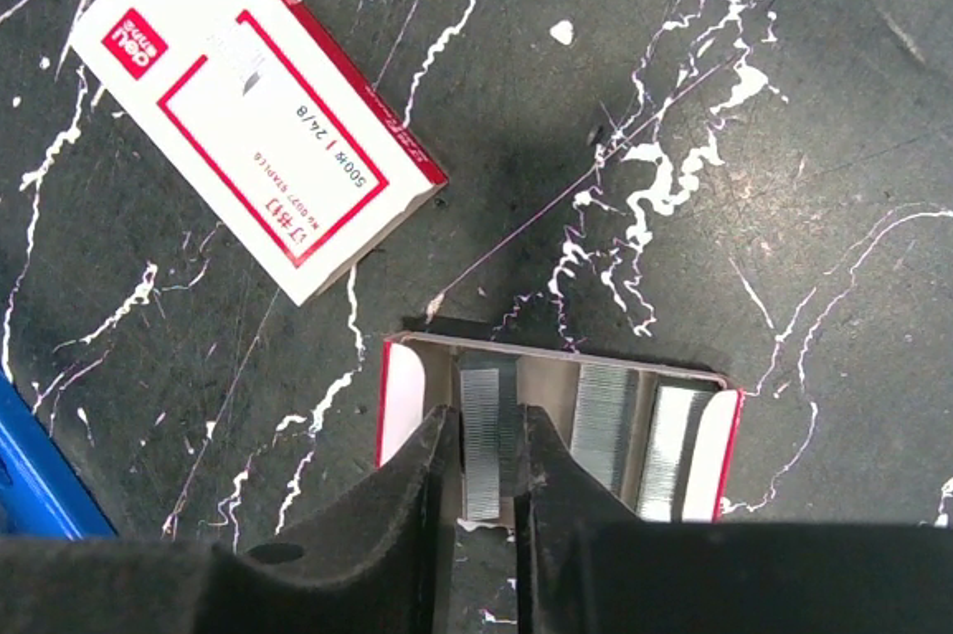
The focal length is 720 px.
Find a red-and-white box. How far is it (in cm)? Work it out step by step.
Location: (213, 56)
Edges: (177, 167), (327, 35)
Span in pixels = √((327 - 177)² + (167 - 35)²) = 200 px
True span ≈ 4.0 cm
Depth = focal length · true span / span in pixels = 720 · 4.0 / 200 = 14.4 cm
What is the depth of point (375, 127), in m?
0.14
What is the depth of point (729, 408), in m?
0.15
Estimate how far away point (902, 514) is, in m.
0.15
